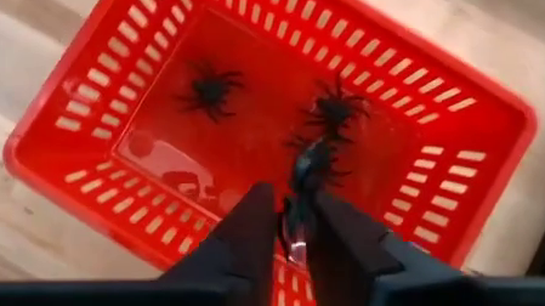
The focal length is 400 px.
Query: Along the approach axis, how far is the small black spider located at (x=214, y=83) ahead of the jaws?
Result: 9.1 cm
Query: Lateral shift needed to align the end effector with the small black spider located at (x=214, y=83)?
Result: left 3.0 cm
